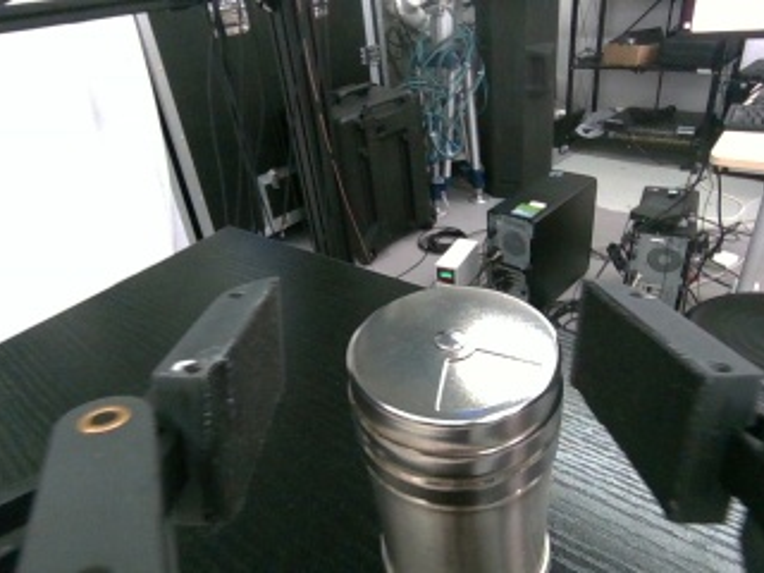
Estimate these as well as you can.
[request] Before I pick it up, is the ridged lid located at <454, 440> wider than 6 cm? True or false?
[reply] false
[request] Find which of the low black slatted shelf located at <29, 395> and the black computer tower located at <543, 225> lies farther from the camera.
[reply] the black computer tower
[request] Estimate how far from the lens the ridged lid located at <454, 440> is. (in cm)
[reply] about 9 cm
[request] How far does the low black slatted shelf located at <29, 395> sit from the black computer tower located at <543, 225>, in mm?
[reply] about 1480 mm
